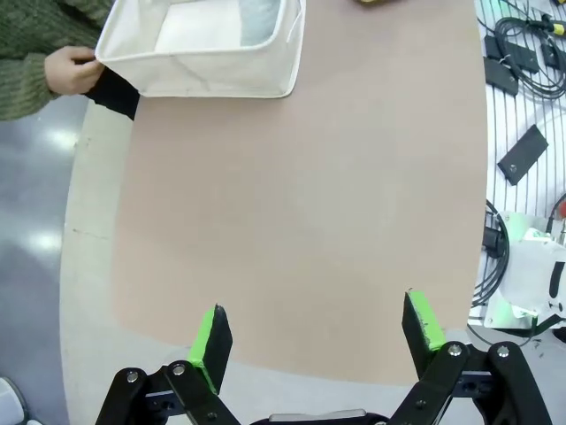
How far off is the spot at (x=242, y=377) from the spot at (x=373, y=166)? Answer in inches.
48 in
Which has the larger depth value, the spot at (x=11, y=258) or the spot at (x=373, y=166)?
the spot at (x=11, y=258)
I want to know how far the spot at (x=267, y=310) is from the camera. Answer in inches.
18 in
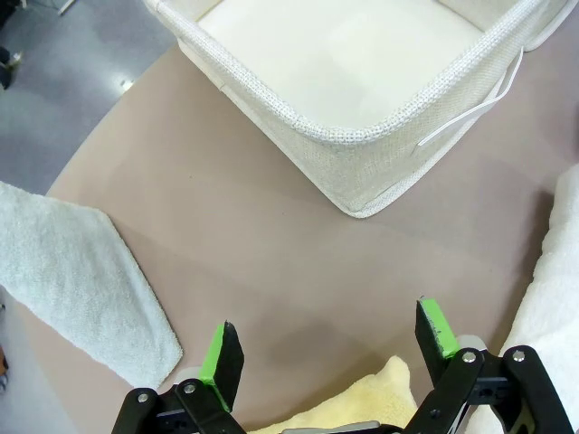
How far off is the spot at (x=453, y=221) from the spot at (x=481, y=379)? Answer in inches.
7 in
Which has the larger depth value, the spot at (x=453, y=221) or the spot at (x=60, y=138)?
the spot at (x=60, y=138)
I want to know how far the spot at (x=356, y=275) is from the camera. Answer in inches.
9 in
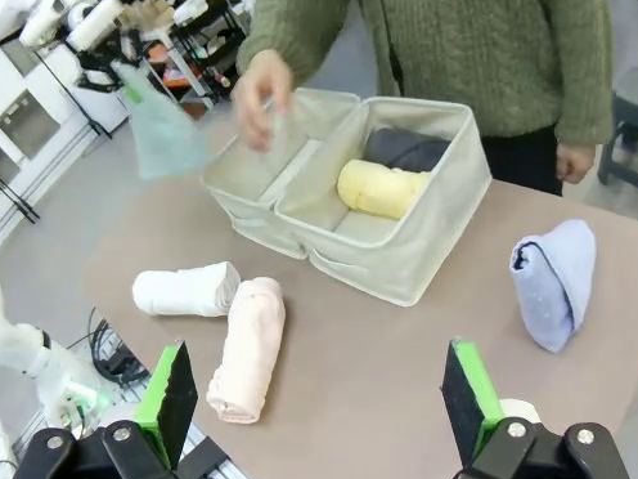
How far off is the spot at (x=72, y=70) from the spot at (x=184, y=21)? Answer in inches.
62 in
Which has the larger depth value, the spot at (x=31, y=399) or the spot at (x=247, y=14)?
the spot at (x=247, y=14)
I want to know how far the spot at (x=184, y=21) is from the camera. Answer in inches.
113 in
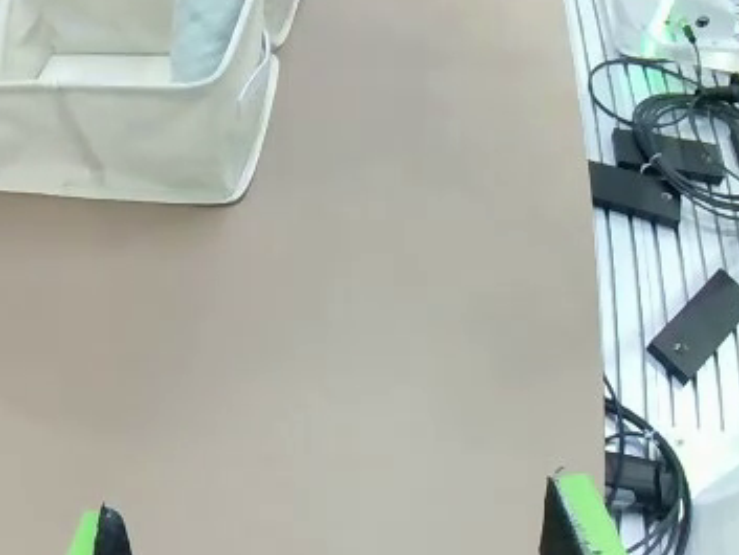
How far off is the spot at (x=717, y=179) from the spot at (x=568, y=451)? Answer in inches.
21 in
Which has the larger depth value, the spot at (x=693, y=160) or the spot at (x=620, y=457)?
the spot at (x=693, y=160)
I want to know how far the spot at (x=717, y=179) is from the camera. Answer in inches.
36 in
